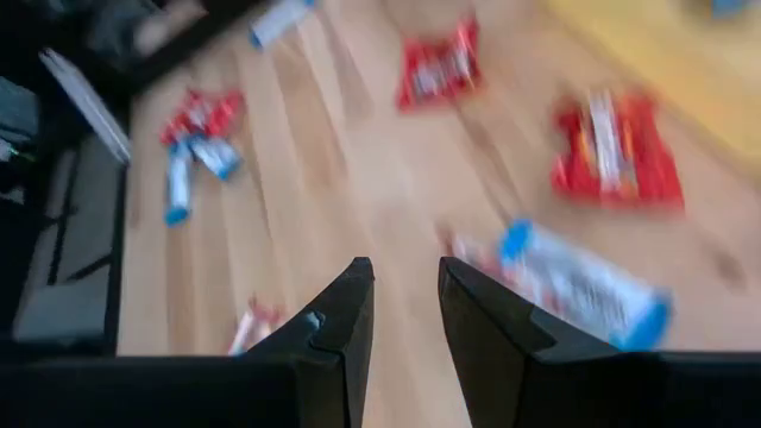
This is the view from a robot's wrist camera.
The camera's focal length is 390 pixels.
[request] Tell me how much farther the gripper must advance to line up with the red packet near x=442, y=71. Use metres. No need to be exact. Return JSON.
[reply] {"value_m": 0.24}
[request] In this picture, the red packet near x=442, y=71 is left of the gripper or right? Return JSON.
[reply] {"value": "right"}
